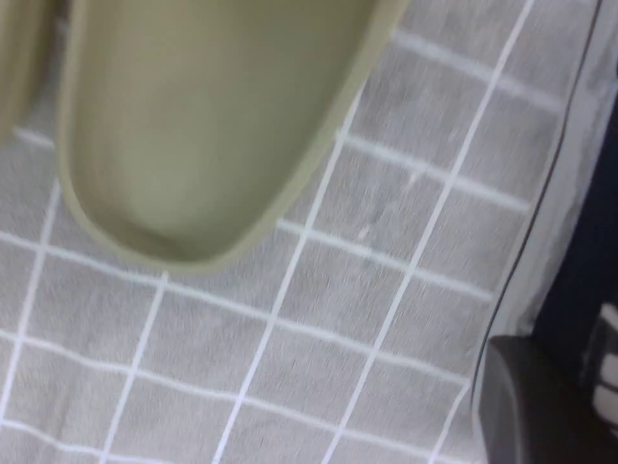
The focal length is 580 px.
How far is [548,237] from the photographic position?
9.87 inches

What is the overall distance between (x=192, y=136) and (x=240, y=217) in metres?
0.03

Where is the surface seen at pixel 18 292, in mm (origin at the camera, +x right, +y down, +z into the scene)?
(-116, 24, 231)

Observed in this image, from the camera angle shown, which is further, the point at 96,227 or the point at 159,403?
the point at 159,403

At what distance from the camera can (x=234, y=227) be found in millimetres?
213

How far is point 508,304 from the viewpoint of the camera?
0.846 feet

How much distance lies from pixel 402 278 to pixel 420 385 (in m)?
0.05

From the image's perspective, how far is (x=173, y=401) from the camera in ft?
0.83

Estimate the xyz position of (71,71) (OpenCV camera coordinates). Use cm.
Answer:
(-7.4, -5.0, 18.1)

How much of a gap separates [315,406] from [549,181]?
0.14 m

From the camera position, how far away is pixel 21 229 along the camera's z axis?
0.734ft

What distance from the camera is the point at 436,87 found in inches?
8.92

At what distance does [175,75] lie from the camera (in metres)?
0.20

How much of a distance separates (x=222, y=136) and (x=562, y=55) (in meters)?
0.13

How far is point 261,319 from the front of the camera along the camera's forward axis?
24.7cm

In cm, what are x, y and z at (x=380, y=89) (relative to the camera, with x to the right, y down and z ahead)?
(2.7, -5.4, 22.4)

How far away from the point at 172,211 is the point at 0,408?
11.8 centimetres

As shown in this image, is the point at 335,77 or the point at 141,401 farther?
the point at 141,401

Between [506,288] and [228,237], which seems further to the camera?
[506,288]

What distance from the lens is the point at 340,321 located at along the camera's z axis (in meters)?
0.25

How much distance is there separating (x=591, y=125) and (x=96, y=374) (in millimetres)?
227
